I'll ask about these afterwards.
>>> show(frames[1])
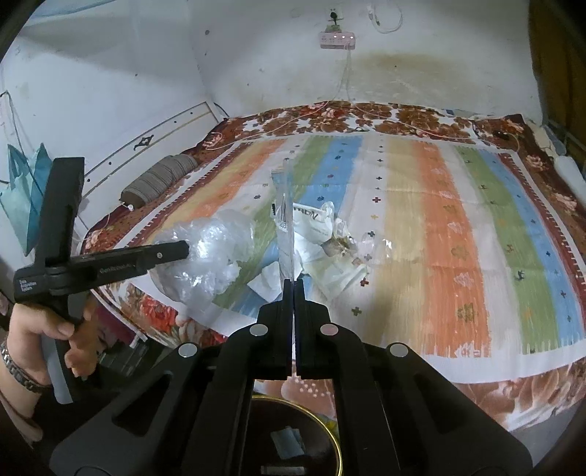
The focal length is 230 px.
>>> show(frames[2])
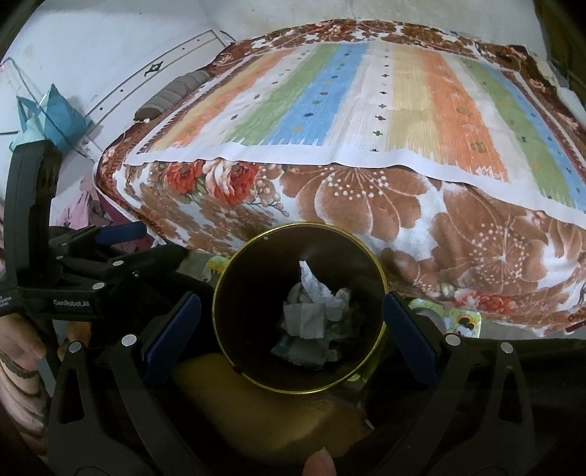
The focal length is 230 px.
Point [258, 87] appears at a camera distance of 0.59 m.
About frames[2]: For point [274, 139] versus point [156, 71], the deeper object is point [156, 71].
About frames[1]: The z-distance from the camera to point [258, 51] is 1.01 m.
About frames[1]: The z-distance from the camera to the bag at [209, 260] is 0.21 m.
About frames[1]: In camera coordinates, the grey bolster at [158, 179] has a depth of 0.87 m.
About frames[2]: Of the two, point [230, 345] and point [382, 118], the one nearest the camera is point [230, 345].
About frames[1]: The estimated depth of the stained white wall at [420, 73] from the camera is 0.77 m.
